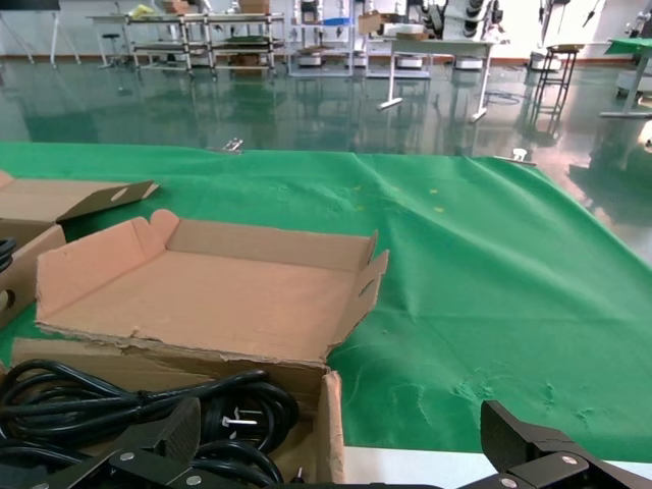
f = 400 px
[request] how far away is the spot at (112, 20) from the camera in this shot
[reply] approx. 15.9 ft
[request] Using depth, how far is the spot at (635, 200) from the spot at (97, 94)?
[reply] approx. 15.3 ft
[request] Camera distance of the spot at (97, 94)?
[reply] approx. 13.4 ft
